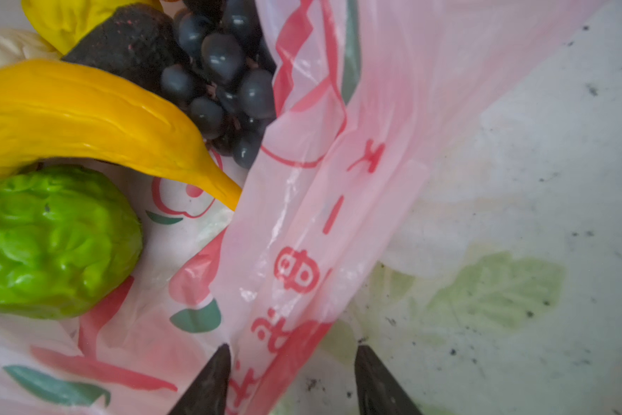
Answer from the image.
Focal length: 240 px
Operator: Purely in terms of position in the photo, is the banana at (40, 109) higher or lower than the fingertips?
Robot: higher
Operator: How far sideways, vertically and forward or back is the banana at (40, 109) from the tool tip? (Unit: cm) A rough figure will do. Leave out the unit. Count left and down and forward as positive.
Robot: +8, -8, +3
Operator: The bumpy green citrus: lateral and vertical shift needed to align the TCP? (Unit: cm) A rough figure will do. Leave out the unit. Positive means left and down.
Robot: +10, -4
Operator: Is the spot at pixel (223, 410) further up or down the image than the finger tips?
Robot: down
